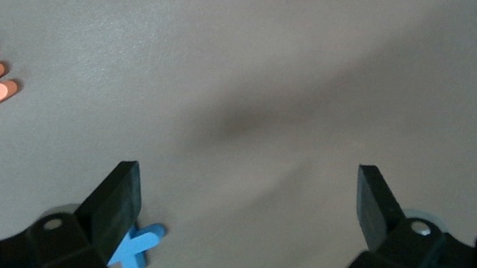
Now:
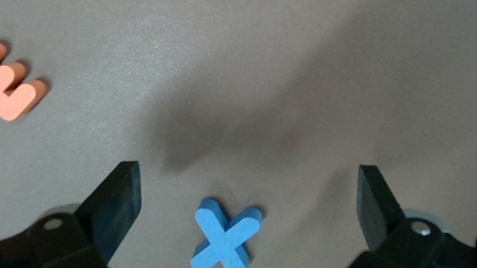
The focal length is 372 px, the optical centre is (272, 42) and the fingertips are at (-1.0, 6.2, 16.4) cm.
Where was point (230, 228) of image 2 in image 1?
[135, 237]
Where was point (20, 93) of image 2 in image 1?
out of view
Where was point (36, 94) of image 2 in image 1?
[8, 91]
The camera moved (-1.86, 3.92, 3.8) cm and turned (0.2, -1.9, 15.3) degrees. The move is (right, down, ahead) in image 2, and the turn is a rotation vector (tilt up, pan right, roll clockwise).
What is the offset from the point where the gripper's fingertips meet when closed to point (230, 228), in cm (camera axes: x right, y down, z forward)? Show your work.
Match in image 1: (135, 237)
Lens distortion: small
Without the rotation = (135, 237) rotated by (-0.2, 1.9, -15.3) degrees = (204, 264)
Parallax in y = 264 − 228 = 36 px
Pixels from centre = 264 − 42 = 222 px
Depth = (focal length × move down − pixels from centre × move ahead) ÷ parallax = (372 × 3.92 − 222 × 3.8) ÷ 36 = (1458.24 − 843.6) ÷ 36 = 614.64 ÷ 36 = 17.1 cm
Right of the camera = (x − centre x) × depth ÷ focal length = (230 − 272) × 17.1 ÷ 372 = -1.9 cm
Down from the camera = (y − centre y) × depth ÷ focal length = (228 − 42) × 17.1 ÷ 372 = 8.6 cm
Offset = (right, down, depth) − fingertips = (-1.9, 8.6, 17.1) − (-1.0, 6.2, 16.4) = (-0.9, 2.4, 0.7) cm
Would the fingertips close on that exact spot? no
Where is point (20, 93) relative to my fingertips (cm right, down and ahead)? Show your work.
Match in image 1: out of view, so can't triangulate
Depth ≈ 15.5 cm
Right of the camera = (x − centre x) × depth ÷ focal length = (20 − 272) × 15.5 ÷ 372 = -10.5 cm
Down from the camera = (y − centre y) × depth ÷ focal length = (93 − 42) × 15.5 ÷ 372 = 2.1 cm
Offset = (right, down, depth) − fingertips = (-10.5, 2.1, 15.5) − (-1.0, 6.2, 16.4) = (-9.5, -4.1, -0.9) cm
Would the fingertips close on that exact spot? no
